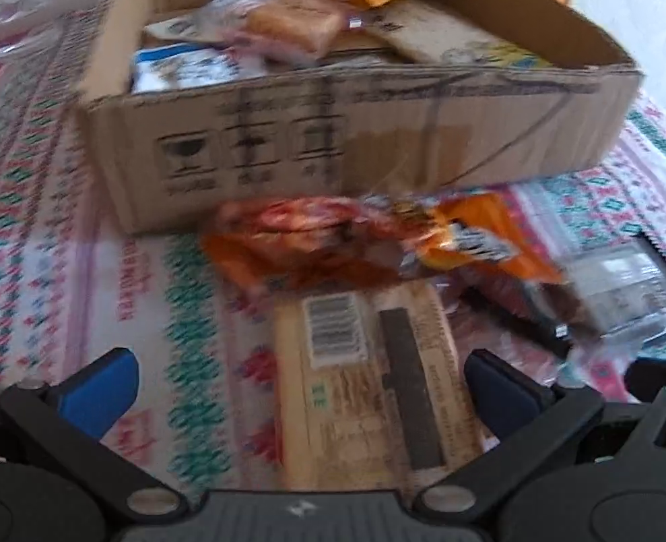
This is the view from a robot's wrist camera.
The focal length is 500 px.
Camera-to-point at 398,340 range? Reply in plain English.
5.5 in or so.
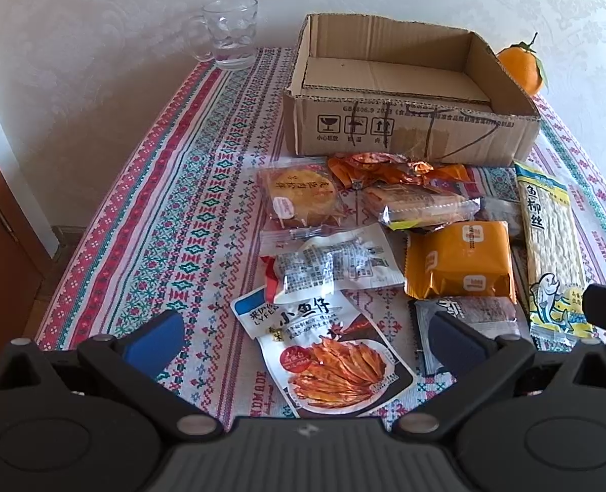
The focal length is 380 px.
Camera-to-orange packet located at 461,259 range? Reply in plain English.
9.7 in or so.
